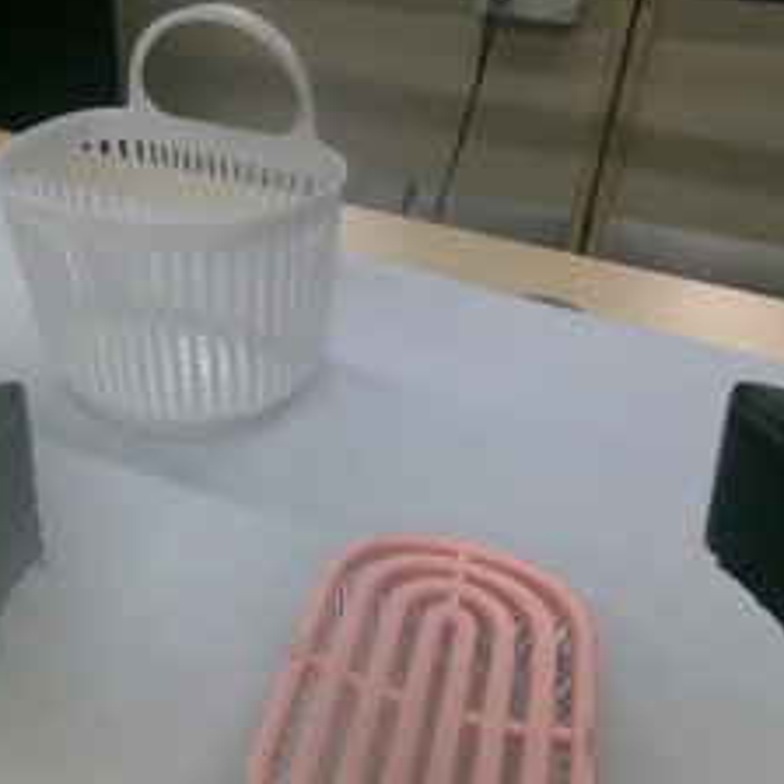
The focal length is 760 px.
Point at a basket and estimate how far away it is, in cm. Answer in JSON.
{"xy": [176, 288], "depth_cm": 26.1}
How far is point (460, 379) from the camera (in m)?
0.33
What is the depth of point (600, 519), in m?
0.26
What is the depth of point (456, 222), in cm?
158.2
